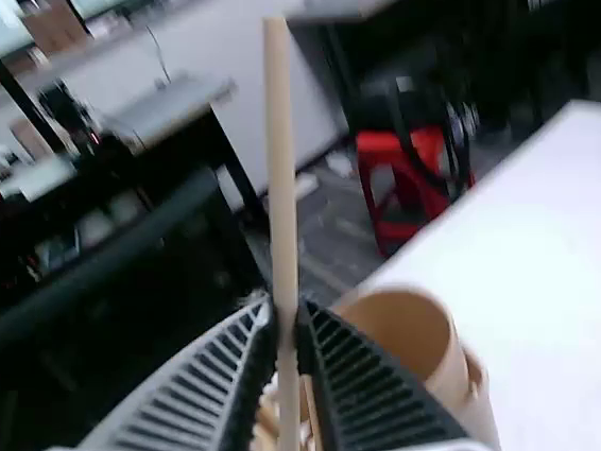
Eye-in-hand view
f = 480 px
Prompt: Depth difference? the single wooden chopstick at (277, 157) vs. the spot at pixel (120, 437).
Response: By about 1.4 inches.

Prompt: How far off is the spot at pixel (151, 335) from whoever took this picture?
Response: It's roughly 22.1 inches from the lens.

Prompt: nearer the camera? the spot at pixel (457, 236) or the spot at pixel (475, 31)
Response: I'd say the spot at pixel (457, 236).

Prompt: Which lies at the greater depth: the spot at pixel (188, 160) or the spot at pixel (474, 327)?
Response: It would be the spot at pixel (188, 160).

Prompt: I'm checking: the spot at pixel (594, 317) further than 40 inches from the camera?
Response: no

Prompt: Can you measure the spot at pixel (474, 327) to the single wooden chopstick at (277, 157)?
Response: roughly 15.0 inches

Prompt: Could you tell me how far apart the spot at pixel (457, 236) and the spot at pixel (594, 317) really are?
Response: Around 6.7 inches.

